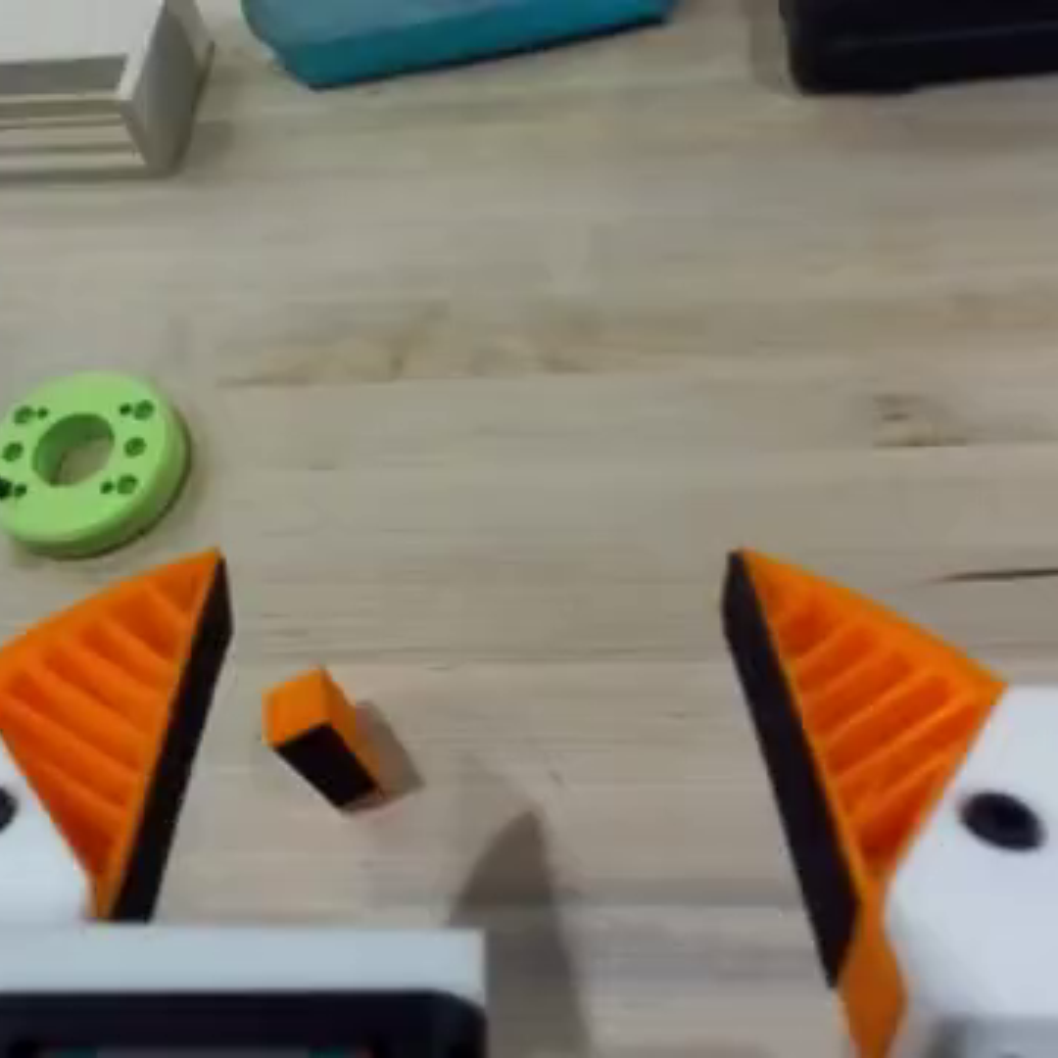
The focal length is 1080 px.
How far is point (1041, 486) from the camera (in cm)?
42.4
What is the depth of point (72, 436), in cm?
49.1
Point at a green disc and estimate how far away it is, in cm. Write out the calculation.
Position in the image: (86, 451)
Edge pixels: (13, 536), (158, 390)
Apparent span = sqrt((158 - 13)^2 + (536 - 390)^2) = 206 px
Physical span: about 8.8 cm
Depth = focal length * physical span / apparent span = 1080 * 8.8 / 206 = 46.1 cm
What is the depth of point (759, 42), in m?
0.566
